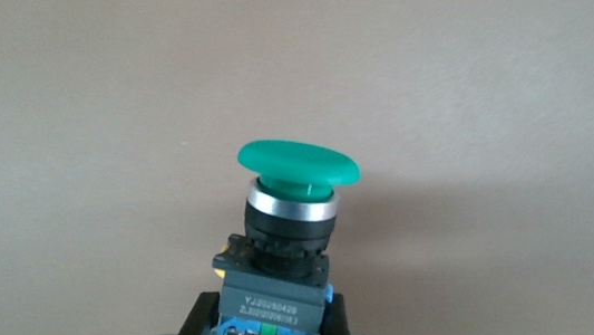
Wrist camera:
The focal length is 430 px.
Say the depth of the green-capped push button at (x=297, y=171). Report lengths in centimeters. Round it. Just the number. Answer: 13
